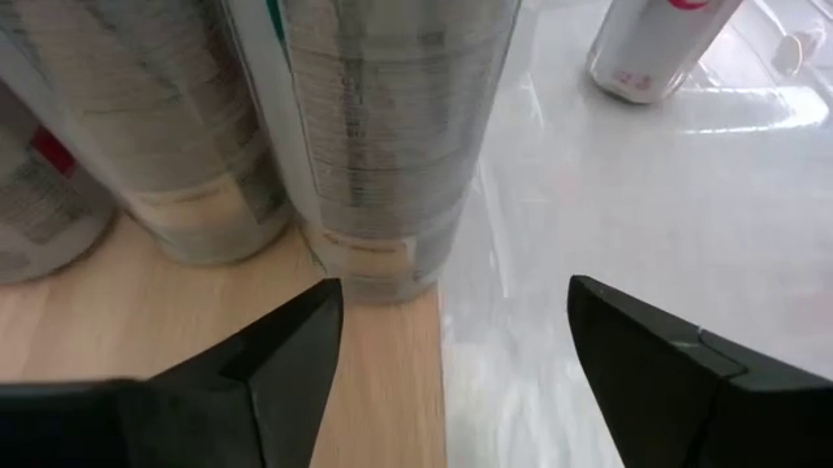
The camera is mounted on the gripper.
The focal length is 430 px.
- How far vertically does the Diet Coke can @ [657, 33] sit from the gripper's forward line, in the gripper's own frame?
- Up: 79 millimetres
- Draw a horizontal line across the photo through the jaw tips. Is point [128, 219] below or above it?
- Above
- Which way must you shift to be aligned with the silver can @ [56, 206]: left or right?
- Left
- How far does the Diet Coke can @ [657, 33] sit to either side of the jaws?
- Right: 132 millimetres
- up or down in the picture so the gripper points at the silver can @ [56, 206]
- Up
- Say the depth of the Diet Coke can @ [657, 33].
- 246 millimetres
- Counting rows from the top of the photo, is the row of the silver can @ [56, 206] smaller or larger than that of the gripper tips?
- Smaller
